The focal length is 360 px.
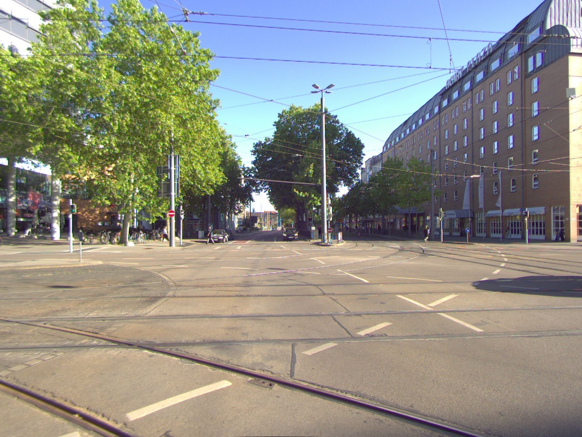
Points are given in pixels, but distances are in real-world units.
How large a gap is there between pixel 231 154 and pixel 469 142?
38664 millimetres

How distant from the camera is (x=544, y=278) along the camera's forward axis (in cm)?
921

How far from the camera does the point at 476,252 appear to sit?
15871 mm

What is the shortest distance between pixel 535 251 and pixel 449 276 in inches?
383

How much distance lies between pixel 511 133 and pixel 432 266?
45.6 metres

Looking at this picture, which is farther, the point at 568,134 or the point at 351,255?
the point at 568,134

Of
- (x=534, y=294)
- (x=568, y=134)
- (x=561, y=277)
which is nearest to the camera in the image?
(x=534, y=294)

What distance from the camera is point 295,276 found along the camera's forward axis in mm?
9084

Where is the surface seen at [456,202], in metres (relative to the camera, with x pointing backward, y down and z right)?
(-57.68, -2.46, 26.16)

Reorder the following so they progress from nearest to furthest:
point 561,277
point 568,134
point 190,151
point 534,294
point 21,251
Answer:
point 534,294
point 561,277
point 21,251
point 190,151
point 568,134

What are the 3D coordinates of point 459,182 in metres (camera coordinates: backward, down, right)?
(-60.90, -5.66, 28.20)

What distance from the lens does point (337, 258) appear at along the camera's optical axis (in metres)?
13.2

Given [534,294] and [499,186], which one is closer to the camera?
[534,294]

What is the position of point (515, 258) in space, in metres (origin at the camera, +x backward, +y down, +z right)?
(-13.38, 1.42, 8.23)

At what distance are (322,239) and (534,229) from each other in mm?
33502

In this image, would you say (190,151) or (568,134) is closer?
(190,151)

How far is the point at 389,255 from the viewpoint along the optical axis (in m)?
14.3

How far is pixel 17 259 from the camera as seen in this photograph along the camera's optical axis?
39.0 feet

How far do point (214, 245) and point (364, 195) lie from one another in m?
53.1

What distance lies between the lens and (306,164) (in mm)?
44088

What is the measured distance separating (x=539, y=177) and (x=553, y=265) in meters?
37.9

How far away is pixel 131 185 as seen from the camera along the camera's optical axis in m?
29.7

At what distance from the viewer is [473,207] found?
57.2 meters
